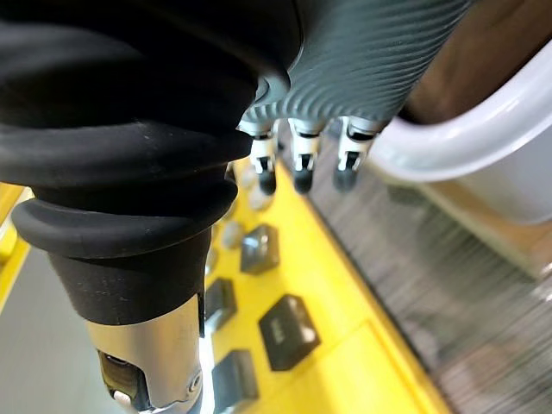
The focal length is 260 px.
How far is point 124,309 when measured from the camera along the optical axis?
68mm

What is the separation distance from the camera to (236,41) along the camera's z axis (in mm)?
51

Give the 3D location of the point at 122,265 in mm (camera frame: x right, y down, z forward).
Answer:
(-35, 11, 61)

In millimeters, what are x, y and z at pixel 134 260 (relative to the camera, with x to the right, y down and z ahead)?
(-32, 10, 62)

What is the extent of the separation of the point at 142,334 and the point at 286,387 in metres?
0.556

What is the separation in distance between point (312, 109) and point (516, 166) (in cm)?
31.2

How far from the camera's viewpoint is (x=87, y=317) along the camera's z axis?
6.8cm

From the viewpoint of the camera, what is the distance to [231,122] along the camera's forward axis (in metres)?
0.063

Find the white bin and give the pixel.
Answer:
[483, 155]

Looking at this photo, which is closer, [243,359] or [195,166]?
[195,166]

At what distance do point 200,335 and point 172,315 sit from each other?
0.025 metres

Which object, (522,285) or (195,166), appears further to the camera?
(522,285)

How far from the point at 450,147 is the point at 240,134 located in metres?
0.182

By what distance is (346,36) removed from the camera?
0.220 feet

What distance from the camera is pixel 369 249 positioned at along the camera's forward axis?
718 millimetres

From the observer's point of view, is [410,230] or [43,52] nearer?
[43,52]

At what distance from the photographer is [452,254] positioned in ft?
1.879

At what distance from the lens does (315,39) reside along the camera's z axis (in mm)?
67
